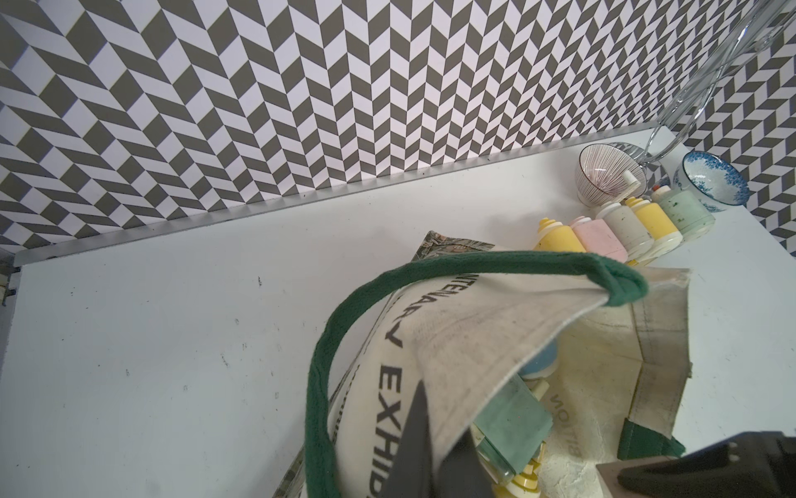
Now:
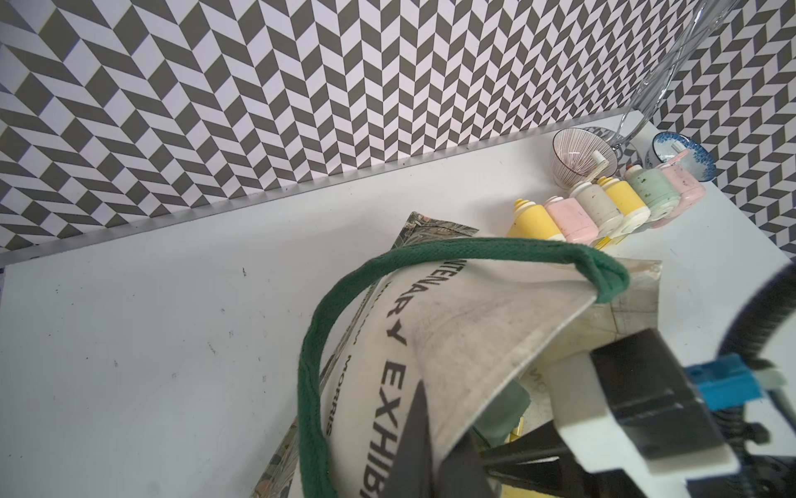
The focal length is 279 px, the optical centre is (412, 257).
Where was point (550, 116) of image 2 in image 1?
[574, 129]
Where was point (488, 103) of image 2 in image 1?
[512, 115]
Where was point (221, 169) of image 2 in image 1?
[240, 174]
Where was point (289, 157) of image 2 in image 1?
[309, 164]
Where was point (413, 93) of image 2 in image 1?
[438, 104]
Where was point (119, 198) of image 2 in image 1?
[138, 201]
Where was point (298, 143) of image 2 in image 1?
[319, 150]
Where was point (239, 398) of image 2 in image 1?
[250, 415]
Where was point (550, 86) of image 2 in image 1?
[577, 99]
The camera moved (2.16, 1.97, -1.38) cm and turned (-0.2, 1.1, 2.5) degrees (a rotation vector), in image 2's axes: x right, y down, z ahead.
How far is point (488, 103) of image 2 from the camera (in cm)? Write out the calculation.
In image 1: (512, 115)
Lens distortion: small, but non-square pixels can throw off triangulation
Depth by eye: about 55.9 cm
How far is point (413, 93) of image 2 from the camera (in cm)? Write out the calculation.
In image 1: (438, 104)
Lens distortion: small, but non-square pixels can throw off triangulation
Depth by eye: about 46.9 cm
